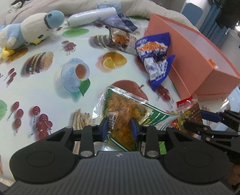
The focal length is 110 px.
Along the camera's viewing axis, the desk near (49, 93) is 7.7 in out.
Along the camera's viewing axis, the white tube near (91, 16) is 14.7 in out.
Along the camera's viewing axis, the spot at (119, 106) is 6.4 in out.
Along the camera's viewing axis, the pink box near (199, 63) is 7.4 in out.
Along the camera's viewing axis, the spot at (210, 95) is 9.6 in out.
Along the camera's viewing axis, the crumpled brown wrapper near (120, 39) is 11.9 in out.
